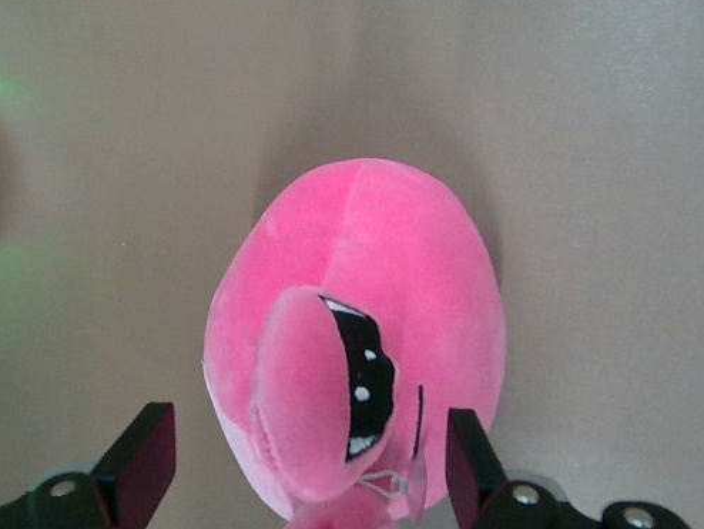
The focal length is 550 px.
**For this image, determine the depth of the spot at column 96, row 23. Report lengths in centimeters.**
The camera is 37.0 cm from the spot at column 96, row 23.

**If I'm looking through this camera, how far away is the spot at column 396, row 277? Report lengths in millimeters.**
About 204 mm.

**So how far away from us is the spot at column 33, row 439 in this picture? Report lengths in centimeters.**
Somewhere near 46.1 cm.

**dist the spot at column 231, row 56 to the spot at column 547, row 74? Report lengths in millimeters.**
They're about 190 mm apart.

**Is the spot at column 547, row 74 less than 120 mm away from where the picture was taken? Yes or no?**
No

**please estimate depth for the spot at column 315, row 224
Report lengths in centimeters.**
About 21.3 cm from the camera.

